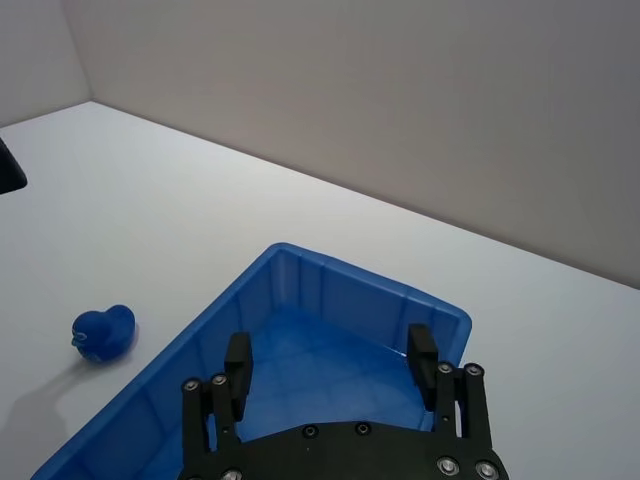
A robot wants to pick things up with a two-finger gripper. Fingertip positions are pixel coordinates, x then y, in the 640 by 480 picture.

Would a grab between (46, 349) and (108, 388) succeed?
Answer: No

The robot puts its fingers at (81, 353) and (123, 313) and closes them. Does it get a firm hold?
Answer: No

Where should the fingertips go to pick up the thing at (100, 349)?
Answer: [[73, 366], [141, 309]]

